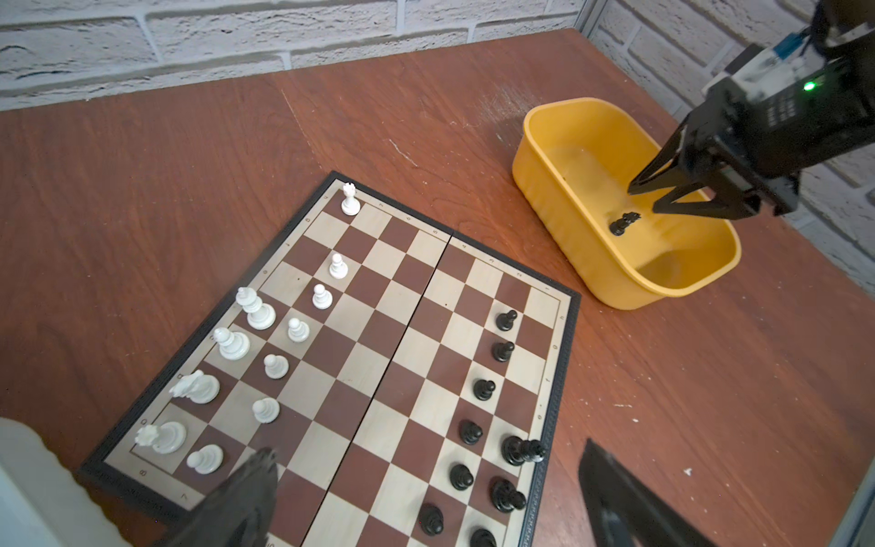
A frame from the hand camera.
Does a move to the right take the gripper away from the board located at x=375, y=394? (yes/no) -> Yes
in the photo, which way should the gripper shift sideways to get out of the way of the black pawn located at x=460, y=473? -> Left
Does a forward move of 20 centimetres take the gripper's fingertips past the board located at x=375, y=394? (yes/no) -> Yes
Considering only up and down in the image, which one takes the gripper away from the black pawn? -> Up
